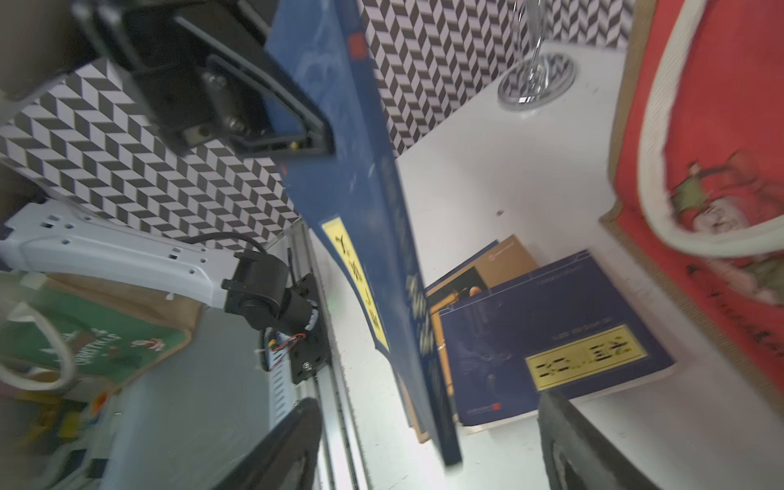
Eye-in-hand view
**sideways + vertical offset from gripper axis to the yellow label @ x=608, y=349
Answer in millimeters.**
It's 173 millimeters right and 87 millimeters down in the gripper's frame.

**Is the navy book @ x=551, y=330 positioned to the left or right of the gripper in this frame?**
My answer: right.

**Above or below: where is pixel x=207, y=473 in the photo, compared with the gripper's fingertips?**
Pixel x=207, y=473 appears below the gripper's fingertips in the photo.

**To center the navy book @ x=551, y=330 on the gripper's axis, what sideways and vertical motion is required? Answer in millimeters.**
The in-plane displacement from the gripper axis to the navy book @ x=551, y=330 amounts to 138 millimeters right and 93 millimeters down.

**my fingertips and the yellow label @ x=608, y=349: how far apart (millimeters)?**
Approximately 226 millimeters.

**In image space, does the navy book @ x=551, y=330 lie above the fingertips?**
Yes.

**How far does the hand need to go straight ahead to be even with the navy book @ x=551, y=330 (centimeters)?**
Approximately 14.5 centimeters.

